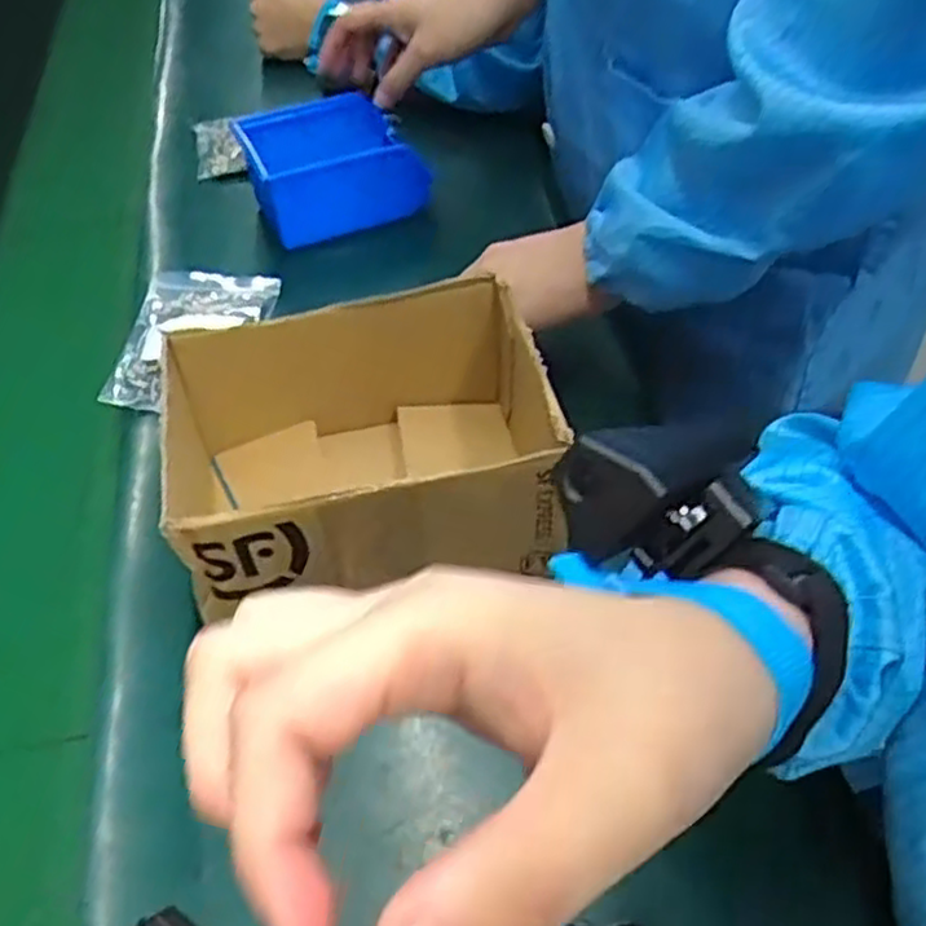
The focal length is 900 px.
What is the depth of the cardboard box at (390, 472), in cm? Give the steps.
Edge pixels: (160, 491), (571, 428)
True span ≈ 23.5 cm
Span in the image = √((571 - 160)² + (491 - 428)²) = 416 px
Depth = focal length × true span / span in the image = 900 × 23.5 / 416 = 50.8 cm
